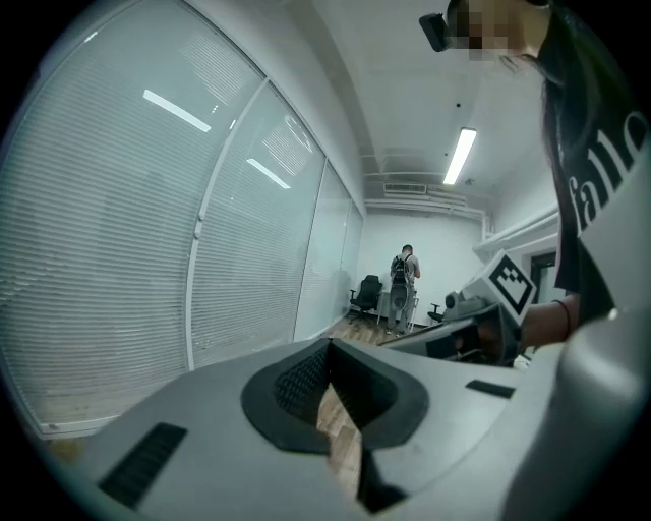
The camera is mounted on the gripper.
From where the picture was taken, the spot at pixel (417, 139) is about 2077 millimeters away.
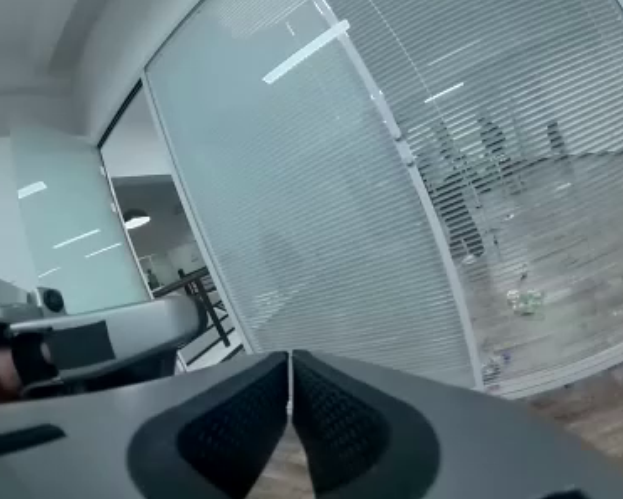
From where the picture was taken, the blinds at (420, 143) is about 845 millimeters away.
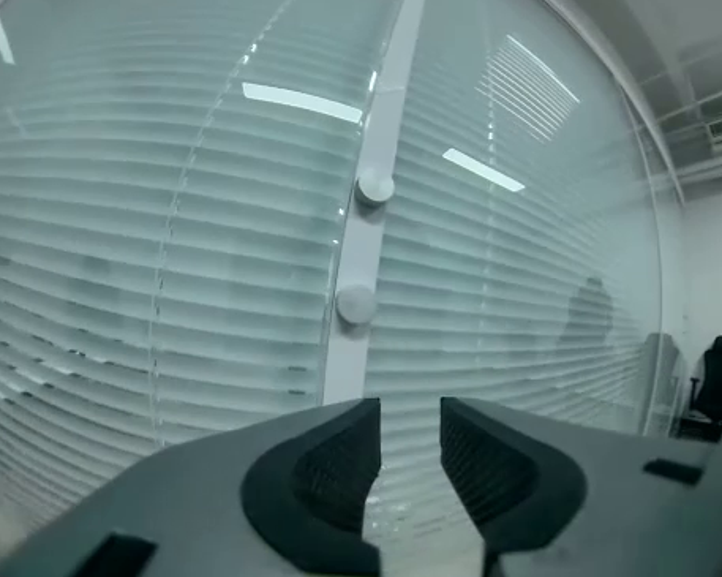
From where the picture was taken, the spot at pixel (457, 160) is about 258 millimeters away.
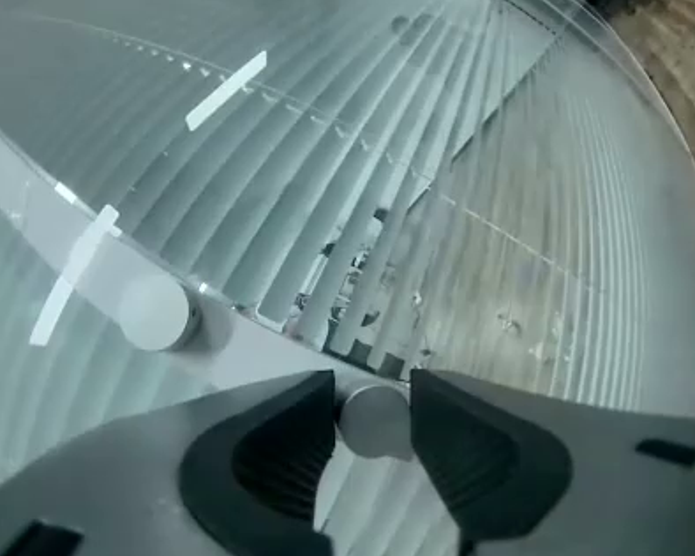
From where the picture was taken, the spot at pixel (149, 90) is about 166 millimeters away.
